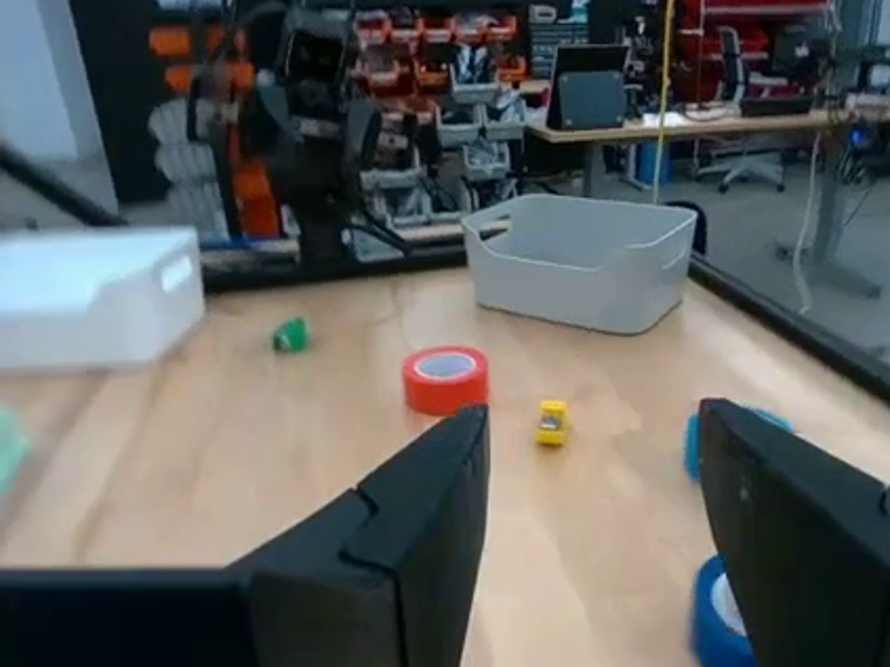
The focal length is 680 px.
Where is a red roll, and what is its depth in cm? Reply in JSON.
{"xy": [442, 369], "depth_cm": 48.5}
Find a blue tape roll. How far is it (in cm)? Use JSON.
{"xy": [722, 651], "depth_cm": 26.4}
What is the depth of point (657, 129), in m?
2.438
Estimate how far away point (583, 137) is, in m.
2.379
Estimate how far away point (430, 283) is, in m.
0.730
